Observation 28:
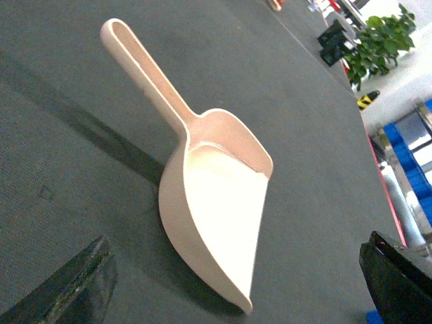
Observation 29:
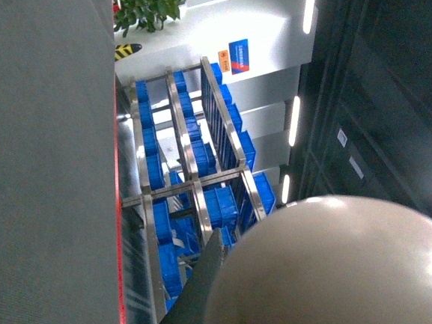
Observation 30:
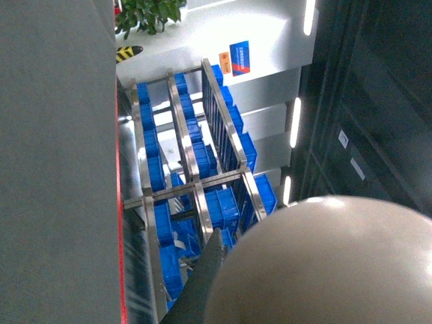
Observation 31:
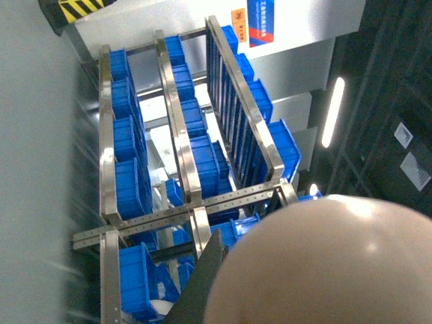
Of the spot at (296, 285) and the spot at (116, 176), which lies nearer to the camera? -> the spot at (296, 285)
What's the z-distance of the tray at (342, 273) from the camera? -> 6.4 centimetres
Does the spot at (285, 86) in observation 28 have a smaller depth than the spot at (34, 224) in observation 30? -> no
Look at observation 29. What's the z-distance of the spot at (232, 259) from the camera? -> 8.3 centimetres
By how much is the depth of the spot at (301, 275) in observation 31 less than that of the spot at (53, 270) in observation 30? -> 32.5 centimetres
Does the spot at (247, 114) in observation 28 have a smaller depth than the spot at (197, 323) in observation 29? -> no
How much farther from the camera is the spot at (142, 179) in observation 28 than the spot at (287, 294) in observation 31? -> 26.1 centimetres
